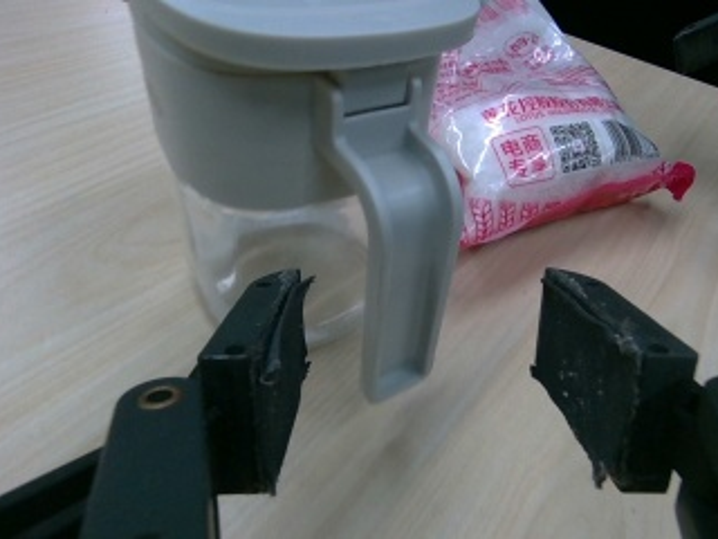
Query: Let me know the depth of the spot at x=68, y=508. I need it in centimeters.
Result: Estimated at 6.4 cm.
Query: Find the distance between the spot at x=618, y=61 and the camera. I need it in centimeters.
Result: 41.4 cm from the camera.
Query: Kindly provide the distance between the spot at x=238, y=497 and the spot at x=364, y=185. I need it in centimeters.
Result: Straight line: 9.8 cm.
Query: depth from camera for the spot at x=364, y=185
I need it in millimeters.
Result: Approximately 106 mm.
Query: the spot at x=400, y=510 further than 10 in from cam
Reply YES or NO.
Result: NO
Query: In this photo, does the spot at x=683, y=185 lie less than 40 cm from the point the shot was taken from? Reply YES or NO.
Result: YES
